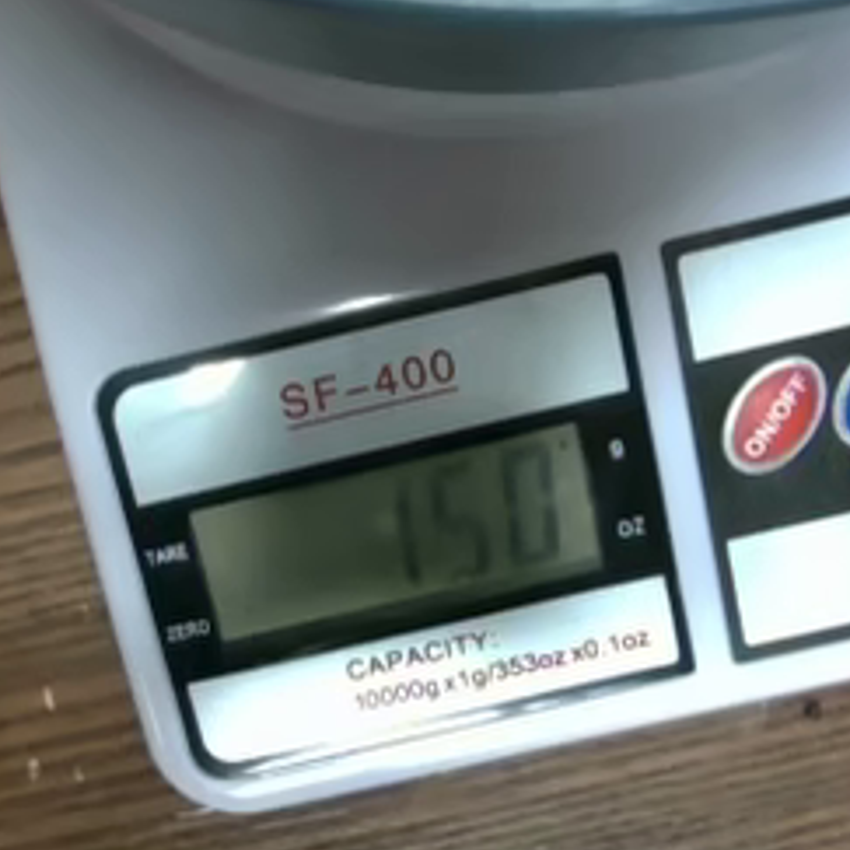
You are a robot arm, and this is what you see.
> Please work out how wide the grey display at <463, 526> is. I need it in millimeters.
18 millimeters.
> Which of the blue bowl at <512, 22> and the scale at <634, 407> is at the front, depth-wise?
The blue bowl.
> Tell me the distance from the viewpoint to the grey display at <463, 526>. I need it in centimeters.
14.9 centimeters.
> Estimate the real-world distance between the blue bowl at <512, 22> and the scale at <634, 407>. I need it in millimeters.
87 millimeters.
